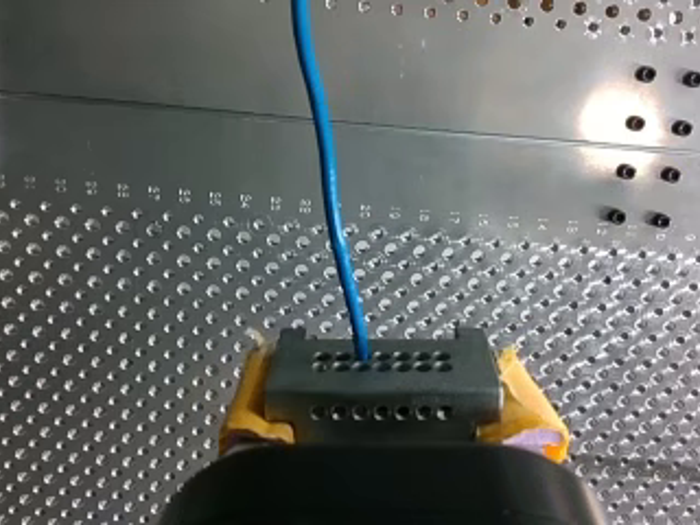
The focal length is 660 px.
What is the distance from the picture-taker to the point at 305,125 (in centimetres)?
42.6

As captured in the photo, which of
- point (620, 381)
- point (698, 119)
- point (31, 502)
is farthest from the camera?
point (31, 502)

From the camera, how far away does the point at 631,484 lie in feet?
1.623

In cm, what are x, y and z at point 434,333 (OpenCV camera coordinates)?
(6.0, 5.1, 46.4)

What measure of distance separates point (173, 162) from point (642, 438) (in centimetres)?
38.9

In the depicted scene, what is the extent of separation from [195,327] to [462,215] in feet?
0.661

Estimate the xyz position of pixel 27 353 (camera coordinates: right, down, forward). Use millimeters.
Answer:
(-229, 65, 475)

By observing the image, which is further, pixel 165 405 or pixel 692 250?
pixel 165 405

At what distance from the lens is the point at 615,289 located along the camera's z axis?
452 mm

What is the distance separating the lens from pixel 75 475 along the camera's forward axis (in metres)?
0.503

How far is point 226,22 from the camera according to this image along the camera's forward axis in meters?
0.410

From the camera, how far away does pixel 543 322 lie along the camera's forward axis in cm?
46.0

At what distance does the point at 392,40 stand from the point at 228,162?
0.426ft

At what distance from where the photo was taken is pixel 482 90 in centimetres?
41.7

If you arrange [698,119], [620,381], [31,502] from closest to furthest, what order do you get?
[698,119] < [620,381] < [31,502]

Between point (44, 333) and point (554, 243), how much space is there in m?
0.360

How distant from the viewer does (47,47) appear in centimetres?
41.7

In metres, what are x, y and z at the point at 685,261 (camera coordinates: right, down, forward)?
(0.229, -0.001, 0.445)

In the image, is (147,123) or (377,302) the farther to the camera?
(377,302)

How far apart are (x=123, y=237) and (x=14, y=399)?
0.152 metres

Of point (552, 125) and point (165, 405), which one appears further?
point (165, 405)

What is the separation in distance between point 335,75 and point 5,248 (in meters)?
0.251

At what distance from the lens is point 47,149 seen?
43.5 centimetres
